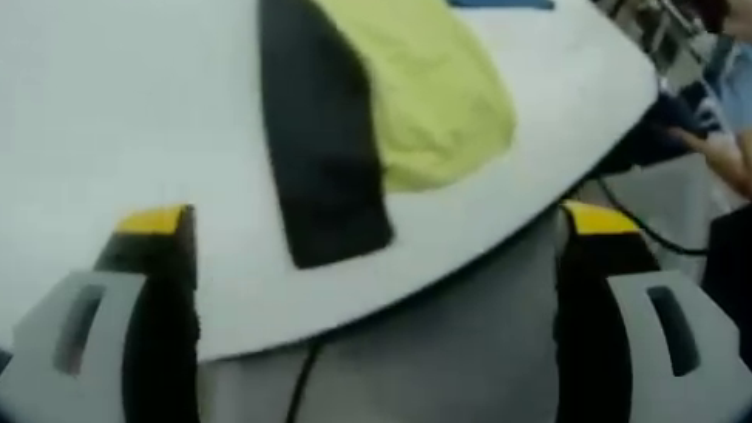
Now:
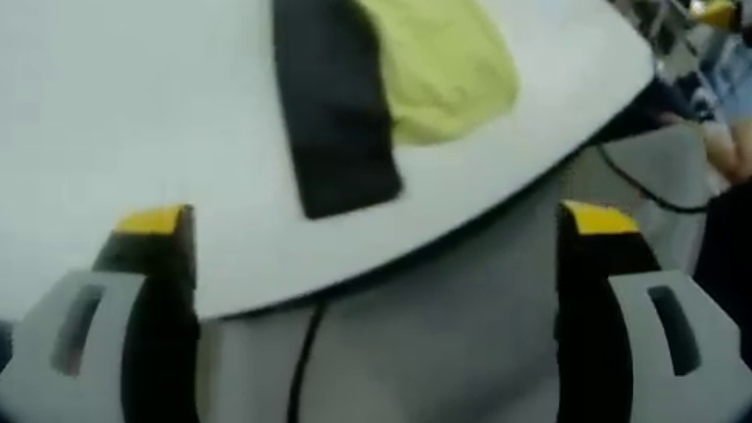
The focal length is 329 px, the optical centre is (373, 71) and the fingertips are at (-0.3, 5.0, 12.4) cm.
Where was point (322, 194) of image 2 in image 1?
[311, 245]
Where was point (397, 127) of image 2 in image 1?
[388, 174]
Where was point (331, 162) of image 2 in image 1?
[319, 212]
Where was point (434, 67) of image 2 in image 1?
[427, 108]
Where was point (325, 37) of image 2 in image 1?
[313, 77]
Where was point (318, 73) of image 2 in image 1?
[306, 116]
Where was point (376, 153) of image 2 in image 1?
[366, 201]
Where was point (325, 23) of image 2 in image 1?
[314, 62]
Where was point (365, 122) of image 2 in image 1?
[354, 171]
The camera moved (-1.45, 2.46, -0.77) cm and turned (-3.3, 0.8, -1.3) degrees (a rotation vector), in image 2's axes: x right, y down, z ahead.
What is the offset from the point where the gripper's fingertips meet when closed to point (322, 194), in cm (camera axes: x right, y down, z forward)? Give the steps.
Same point in image 1: (311, 245)
Lens distortion: too large to triangulate
Estimated depth: about 24.6 cm
Right of the camera: about -4.0 cm
Down from the camera: about 9.8 cm
From the fingertips = (right, down, depth) - fingertips = (-4.0, 9.8, 24.6) - (-0.3, 5.0, 12.4) = (-3.7, 4.8, 12.2) cm
Between the fingers? no
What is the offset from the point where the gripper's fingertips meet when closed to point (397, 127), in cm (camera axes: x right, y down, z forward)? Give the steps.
Same point in image 1: (388, 174)
Lens distortion: too large to triangulate
Estimated depth: about 30.3 cm
Right of the camera = (x - centre x) * depth / focal length = (397 - 373) * 30.3 / 329 = 2.2 cm
Down from the camera = (y - centre y) * depth / focal length = (127 - 71) * 30.3 / 329 = 5.2 cm
From the fingertips = (right, down, depth) - fingertips = (2.2, 5.2, 30.3) - (-0.3, 5.0, 12.4) = (2.5, 0.2, 17.9) cm
Between the fingers? no
